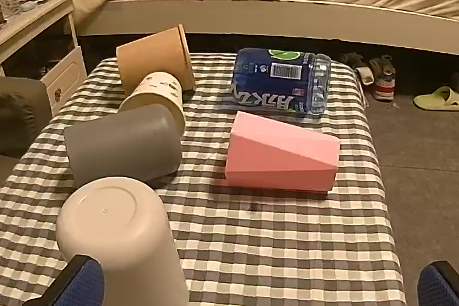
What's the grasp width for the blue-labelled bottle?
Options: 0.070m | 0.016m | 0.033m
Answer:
0.070m
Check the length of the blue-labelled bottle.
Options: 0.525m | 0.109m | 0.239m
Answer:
0.109m
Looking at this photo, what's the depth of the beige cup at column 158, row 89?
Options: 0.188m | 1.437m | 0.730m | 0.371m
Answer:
0.371m
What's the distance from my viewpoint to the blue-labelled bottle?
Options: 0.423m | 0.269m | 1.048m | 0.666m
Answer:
0.423m
